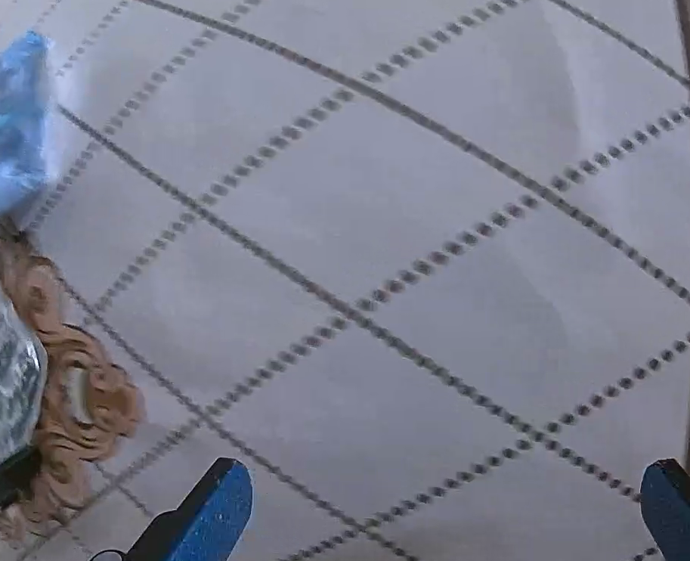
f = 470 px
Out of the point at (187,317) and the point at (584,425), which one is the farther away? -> The point at (187,317)
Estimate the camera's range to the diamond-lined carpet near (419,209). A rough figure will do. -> 15 centimetres
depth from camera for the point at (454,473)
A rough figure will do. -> 15 centimetres
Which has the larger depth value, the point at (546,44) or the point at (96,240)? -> The point at (96,240)
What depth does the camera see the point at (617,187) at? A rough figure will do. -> 13 centimetres
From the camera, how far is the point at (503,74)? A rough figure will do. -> 14 centimetres
